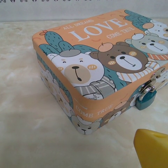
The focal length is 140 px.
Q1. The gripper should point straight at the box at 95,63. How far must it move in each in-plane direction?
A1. Right 2.9 centimetres, then up 3.2 centimetres.

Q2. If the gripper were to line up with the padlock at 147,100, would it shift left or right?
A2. Right.

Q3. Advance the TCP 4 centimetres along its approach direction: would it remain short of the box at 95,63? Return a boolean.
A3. True

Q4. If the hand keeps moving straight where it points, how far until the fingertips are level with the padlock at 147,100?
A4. Around 7.4 centimetres.

